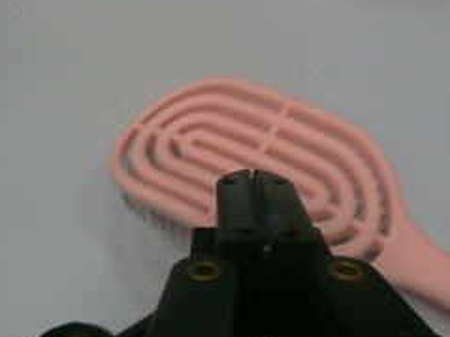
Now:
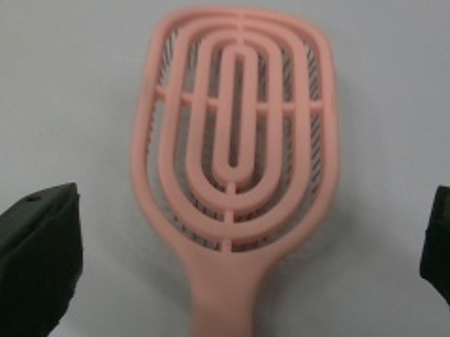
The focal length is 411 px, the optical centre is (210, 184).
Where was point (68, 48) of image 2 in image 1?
[257, 44]
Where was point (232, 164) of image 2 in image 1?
moved
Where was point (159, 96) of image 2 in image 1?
moved
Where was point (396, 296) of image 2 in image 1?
out of view
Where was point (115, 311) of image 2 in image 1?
hidden
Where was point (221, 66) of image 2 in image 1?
moved
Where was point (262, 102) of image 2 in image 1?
moved
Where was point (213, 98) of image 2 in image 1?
moved
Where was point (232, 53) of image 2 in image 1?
moved
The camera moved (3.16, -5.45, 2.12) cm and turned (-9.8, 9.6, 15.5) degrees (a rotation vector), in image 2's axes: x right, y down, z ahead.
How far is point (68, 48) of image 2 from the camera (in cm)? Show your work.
Match in image 1: (257, 44)
Lens distortion: small
With the camera's turn undone = (257, 44) rotated by (9.8, -9.6, -15.5) degrees = (137, -39)
Parallax in y = -39 - 48 = -87 px
Pixels from centre = -39 - 184 = -223 px
Depth = (focal length * move down - pixels from centre * move ahead) / parallax = (411 * (-5.45) - (-223) * 2.12) / (-87) = (-2239.95 - (-472.76)) / (-87) = -1767.19 / (-87) = 20.3 cm
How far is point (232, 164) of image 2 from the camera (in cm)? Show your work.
Match in image 1: it moved, so can't triangulate
Depth by eye ~ 15.0 cm
